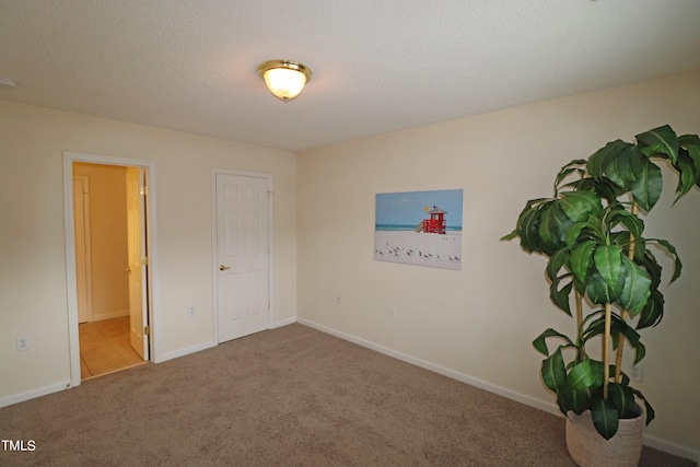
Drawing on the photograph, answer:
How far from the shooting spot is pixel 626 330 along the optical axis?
6.03 feet

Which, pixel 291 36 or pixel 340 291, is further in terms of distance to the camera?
pixel 340 291

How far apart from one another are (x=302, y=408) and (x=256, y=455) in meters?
0.55

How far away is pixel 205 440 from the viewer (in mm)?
2242

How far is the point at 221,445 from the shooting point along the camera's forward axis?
2.19m

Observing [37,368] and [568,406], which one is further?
[37,368]

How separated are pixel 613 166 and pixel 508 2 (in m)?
0.99

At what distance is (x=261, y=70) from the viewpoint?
76.0 inches

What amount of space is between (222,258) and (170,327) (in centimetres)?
90

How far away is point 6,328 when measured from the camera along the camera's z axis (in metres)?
2.62

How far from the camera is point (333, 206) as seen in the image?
4.14 meters

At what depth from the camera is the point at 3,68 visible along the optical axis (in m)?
1.97

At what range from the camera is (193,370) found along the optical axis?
10.6 ft

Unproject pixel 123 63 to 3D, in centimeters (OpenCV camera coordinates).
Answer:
(-132, -98, 192)

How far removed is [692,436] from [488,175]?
2147mm

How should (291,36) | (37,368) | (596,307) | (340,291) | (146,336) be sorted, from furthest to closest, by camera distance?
1. (340,291)
2. (146,336)
3. (37,368)
4. (596,307)
5. (291,36)

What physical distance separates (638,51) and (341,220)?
2.93 metres

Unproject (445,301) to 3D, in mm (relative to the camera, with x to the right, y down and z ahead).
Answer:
(904, 641, 3117)

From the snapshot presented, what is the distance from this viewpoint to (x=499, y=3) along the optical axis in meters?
1.38

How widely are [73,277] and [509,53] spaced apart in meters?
3.73

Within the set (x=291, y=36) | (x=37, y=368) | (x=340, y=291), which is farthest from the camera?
(x=340, y=291)

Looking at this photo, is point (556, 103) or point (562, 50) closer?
point (562, 50)

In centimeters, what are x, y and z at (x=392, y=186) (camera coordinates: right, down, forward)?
(45, -50, 350)
